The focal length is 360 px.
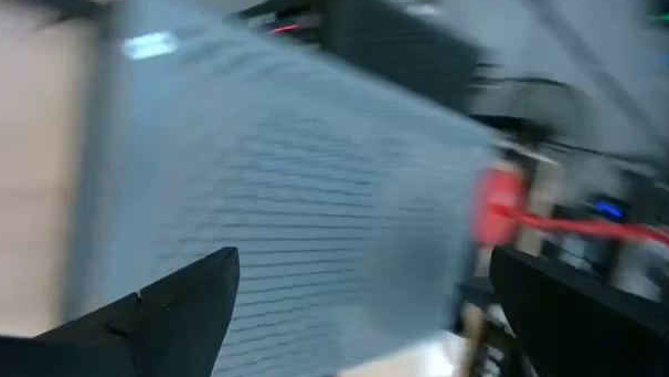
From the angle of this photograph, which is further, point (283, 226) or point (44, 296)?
point (44, 296)

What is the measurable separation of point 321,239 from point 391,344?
0.14m

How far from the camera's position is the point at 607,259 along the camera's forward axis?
3.099 feet

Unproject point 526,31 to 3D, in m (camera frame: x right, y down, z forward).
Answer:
(1.186, -0.970, 2.229)

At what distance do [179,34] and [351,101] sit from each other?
0.10 metres

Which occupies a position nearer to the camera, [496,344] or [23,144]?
[23,144]

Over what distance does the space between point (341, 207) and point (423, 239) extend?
0.349 ft

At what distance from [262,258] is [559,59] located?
3061mm

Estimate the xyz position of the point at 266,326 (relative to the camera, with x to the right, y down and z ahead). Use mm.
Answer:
(-41, 82, 210)

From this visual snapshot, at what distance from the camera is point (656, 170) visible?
94.4 cm

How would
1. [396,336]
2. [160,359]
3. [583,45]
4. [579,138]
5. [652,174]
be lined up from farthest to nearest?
[583,45]
[579,138]
[652,174]
[396,336]
[160,359]

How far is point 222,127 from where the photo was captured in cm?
17.1

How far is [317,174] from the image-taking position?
214 millimetres

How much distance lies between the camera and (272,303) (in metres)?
0.21

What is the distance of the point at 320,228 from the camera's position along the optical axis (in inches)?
8.84

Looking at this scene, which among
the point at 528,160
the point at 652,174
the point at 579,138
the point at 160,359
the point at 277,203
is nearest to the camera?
the point at 160,359

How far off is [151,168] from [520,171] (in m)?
0.71

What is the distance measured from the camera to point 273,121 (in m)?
0.19

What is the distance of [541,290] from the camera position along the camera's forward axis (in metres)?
0.09

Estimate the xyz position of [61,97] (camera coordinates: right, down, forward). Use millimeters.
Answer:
(-181, -60, 233)

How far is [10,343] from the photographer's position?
3.9cm

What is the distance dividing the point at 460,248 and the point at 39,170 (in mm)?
349

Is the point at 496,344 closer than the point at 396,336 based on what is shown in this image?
No
